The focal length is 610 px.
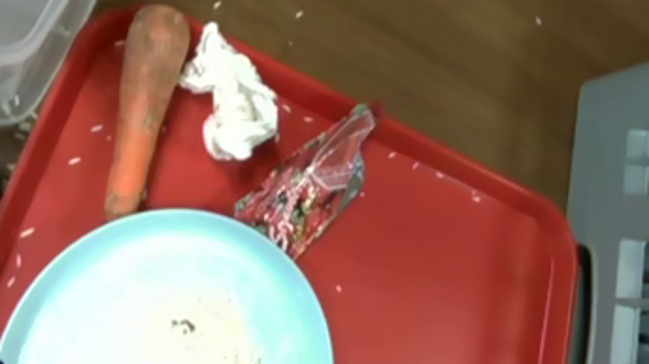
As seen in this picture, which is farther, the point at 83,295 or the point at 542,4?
the point at 542,4

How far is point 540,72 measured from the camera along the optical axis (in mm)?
545

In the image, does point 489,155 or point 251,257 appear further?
point 489,155

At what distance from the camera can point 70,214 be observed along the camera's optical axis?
0.34 m

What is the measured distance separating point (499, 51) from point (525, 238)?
0.531ft

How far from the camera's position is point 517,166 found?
1.668 feet

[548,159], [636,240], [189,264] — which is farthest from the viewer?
[548,159]

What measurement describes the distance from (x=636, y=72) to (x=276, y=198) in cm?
33.8

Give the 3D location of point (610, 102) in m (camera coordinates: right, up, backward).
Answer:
(0.248, 0.069, -0.530)

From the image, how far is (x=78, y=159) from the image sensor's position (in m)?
0.35

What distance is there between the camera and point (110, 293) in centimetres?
33.5

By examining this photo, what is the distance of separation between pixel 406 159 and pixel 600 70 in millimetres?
260

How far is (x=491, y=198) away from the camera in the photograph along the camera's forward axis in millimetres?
482

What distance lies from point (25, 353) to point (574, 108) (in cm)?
47.9

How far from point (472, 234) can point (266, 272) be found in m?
0.17

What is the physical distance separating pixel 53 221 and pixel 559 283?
1.224 ft

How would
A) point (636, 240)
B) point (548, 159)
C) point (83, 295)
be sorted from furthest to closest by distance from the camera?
point (548, 159) → point (636, 240) → point (83, 295)

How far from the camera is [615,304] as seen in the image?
45.1 cm

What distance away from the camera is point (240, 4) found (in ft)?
1.38

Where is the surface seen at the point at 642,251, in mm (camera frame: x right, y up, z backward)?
(237, -52, -453)

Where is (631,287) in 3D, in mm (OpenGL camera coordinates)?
(227, -78, -449)

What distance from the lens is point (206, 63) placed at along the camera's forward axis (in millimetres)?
372

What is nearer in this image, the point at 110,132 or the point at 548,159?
the point at 110,132
